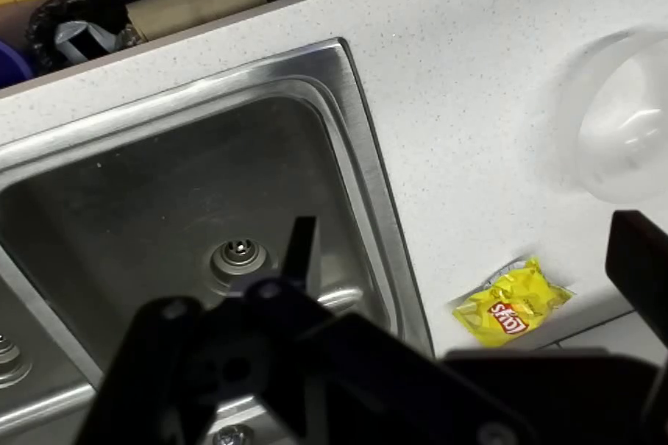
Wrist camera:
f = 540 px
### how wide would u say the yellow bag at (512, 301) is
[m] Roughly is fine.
About 0.13 m.

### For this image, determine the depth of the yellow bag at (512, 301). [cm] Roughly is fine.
About 73 cm.

